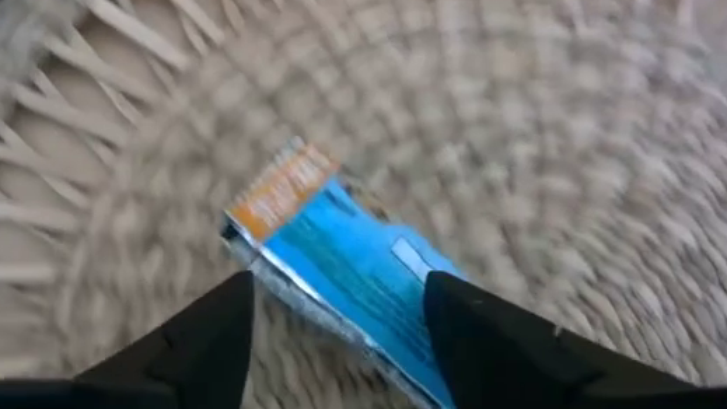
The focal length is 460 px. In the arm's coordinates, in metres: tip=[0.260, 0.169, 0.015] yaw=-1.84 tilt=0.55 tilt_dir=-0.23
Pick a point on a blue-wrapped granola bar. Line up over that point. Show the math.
Blue-wrapped granola bar: pixel (359, 286)
Going straight down, the gripper lands at: (342, 288)
Error right in the image ≈ 0.004 m
Error up in the image ≈ 0.001 m
Image right, in the arm's axes = (cos(yaw), sin(yaw)) = (cos(-1.84), sin(-1.84)) = (-0.266, -0.964)
Image up, in the arm's axes = (-sin(yaw), cos(yaw)) = (0.964, -0.266)
Move = error right × image right + error up × image up = 0.004 × (-0.266, -0.964) + 0.001 × (0.964, -0.266) = (0.000, -0.004) m
New position = tip + move = (0.260, 0.169) + (0.000, -0.004) = (0.260, 0.165) m
Length of the move = √(0.000² + (-0.004)²) = 0.004 m
Lined up to begin with (within 0.02 m)? 0.004 < 0.02, so yes
